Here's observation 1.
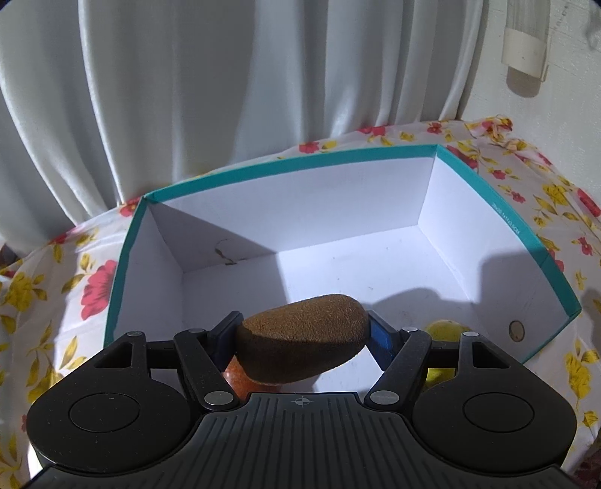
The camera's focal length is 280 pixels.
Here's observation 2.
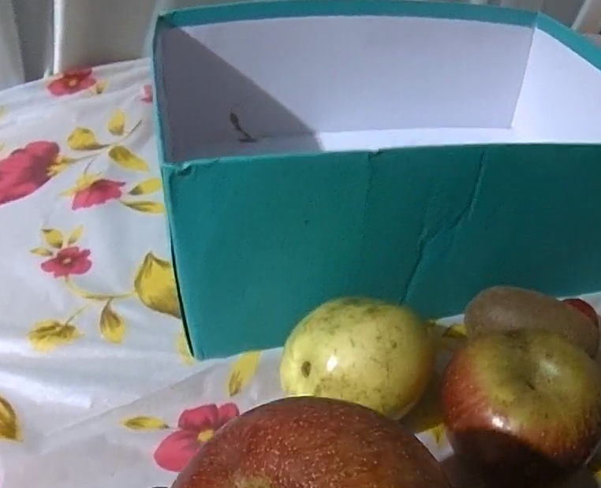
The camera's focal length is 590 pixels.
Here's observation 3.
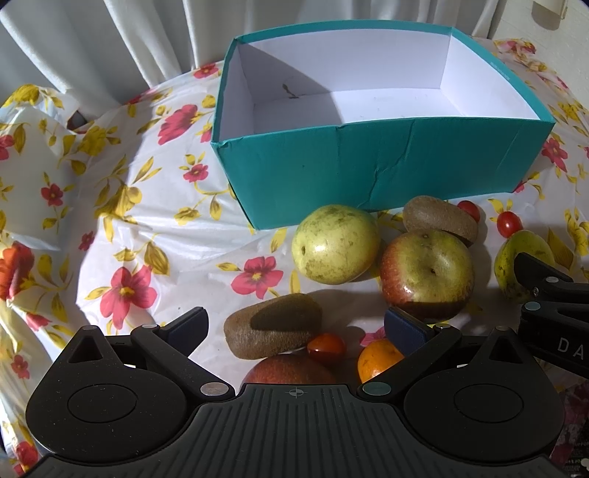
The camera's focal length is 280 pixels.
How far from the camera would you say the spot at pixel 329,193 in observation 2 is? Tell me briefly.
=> About 23.2cm from the camera.
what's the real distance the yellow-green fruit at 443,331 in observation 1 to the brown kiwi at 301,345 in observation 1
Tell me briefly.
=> About 12.0cm.
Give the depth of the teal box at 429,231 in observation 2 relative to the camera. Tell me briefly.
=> The teal box at 429,231 in observation 2 sits about 25.6cm away.
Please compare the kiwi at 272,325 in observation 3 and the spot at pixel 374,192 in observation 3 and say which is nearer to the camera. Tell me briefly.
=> I'd say the kiwi at 272,325 in observation 3.
